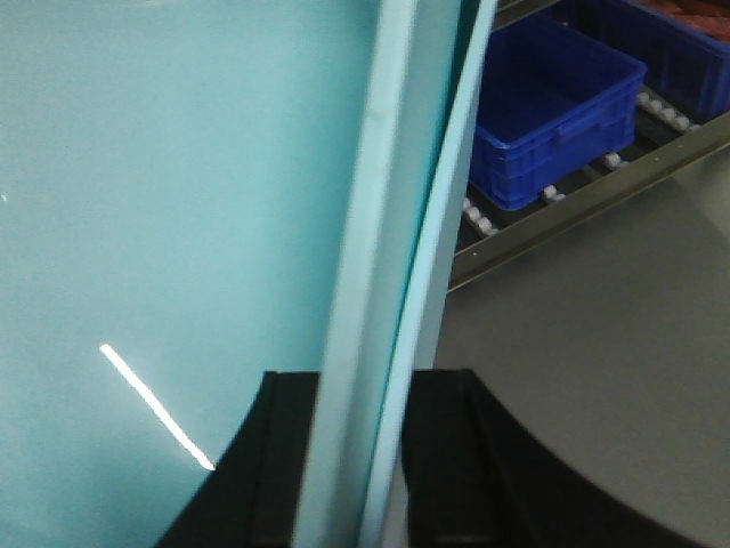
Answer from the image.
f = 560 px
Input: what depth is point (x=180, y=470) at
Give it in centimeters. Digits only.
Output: 20.4
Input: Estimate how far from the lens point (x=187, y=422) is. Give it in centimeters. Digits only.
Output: 20.1
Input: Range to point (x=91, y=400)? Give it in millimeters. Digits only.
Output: 205
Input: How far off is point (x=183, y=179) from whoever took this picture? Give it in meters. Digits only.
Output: 0.203
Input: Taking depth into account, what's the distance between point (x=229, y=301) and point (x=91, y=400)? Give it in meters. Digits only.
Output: 0.063
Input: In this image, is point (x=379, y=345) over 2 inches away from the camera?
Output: yes
